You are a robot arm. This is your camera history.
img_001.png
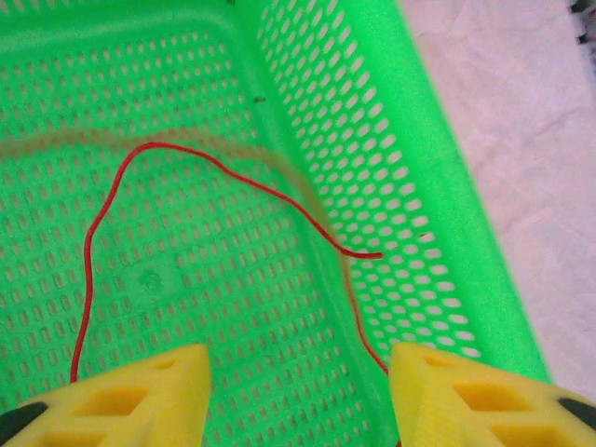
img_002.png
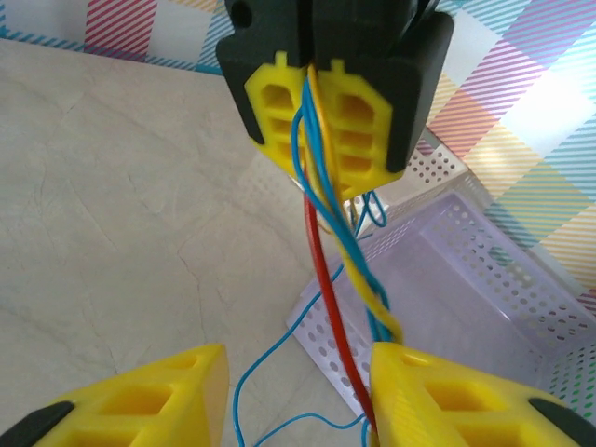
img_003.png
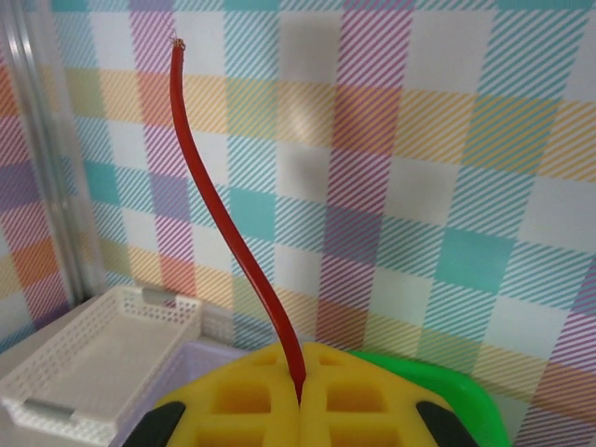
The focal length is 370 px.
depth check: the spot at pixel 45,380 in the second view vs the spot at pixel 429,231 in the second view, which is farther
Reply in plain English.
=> The spot at pixel 429,231 in the second view is more distant.
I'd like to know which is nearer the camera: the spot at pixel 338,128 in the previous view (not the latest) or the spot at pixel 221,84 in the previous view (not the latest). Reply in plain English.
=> The spot at pixel 338,128 in the previous view (not the latest) is closest.
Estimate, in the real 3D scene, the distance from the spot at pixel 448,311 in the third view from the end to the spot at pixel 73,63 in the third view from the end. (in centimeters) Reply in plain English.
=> Approximately 23.2cm.
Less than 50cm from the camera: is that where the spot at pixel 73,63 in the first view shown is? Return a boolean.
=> true
